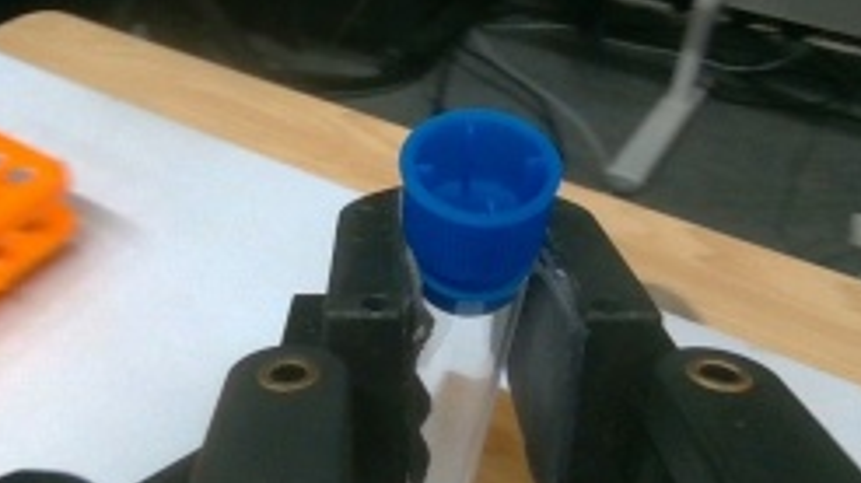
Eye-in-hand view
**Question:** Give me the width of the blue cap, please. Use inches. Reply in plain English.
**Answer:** For the blue cap, the width is 0.5 inches.

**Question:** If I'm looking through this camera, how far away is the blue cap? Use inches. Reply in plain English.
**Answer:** The blue cap is at a depth of 2.9 inches.

